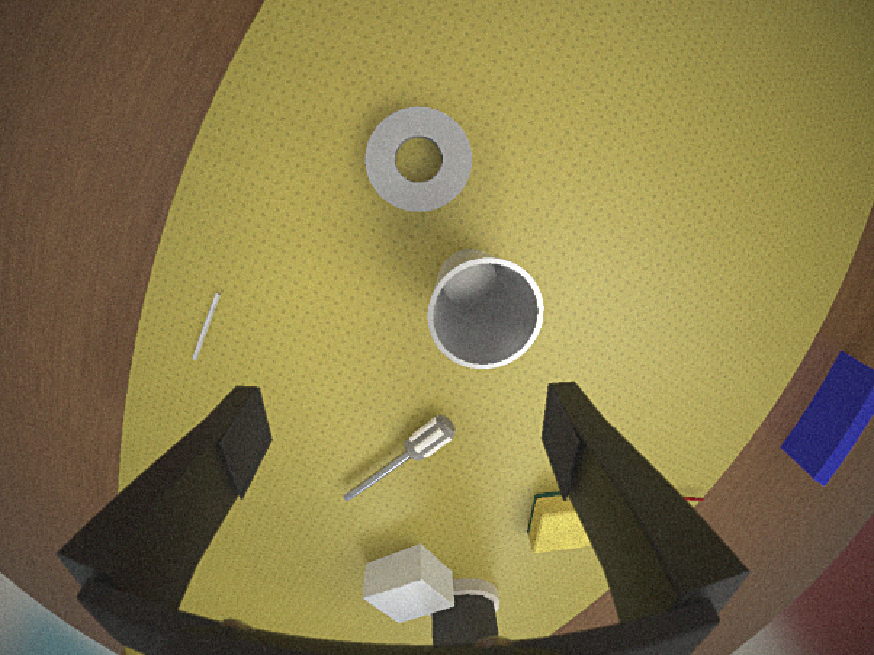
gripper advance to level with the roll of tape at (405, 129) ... 17.7 cm
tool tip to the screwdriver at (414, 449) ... 22.5 cm
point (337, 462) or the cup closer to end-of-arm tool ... The cup
